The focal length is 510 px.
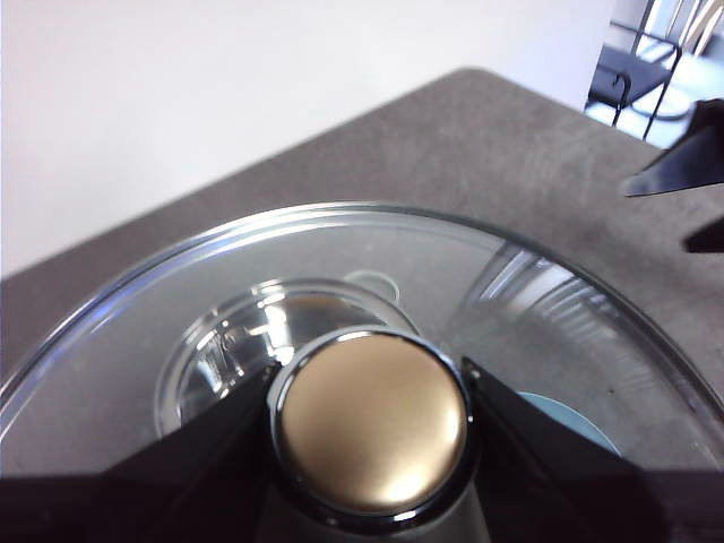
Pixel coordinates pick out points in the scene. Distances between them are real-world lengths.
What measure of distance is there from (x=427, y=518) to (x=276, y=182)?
82.4 cm

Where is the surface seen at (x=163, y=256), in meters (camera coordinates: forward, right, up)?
(0.196, -0.079, 0.006)

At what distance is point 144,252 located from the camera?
757 millimetres

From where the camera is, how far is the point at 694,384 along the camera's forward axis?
0.548 feet

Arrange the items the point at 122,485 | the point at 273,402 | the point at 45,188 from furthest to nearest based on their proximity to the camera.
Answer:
the point at 45,188, the point at 273,402, the point at 122,485

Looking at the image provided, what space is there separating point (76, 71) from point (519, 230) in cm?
63.1

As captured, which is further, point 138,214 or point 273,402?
point 138,214

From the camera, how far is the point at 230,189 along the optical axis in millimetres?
861

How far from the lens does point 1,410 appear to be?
0.171 m

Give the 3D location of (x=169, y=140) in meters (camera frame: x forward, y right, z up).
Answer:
(0.778, -0.304, 0.198)

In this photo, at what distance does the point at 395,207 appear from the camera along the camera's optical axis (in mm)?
220

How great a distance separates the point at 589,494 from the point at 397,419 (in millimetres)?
38

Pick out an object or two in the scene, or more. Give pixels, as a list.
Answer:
- glass lid (543, 328)

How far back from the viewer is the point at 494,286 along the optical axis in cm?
22.4

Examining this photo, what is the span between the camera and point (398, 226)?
0.222m

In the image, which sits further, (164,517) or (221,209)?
(221,209)

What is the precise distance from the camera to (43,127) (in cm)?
64.4
